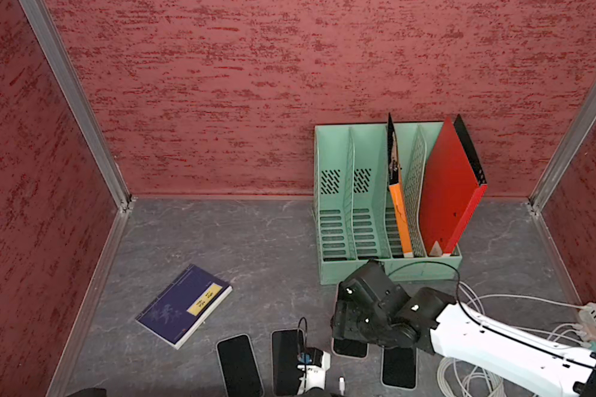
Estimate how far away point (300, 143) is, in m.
1.122
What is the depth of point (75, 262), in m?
1.036
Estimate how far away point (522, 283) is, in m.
1.062
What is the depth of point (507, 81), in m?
0.995
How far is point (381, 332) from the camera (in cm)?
67.2
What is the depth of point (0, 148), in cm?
78.3
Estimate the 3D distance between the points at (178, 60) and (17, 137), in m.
0.356
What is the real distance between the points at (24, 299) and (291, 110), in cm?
69.6
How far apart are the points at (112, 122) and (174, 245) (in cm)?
33.9
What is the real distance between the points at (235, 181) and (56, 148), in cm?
44.8
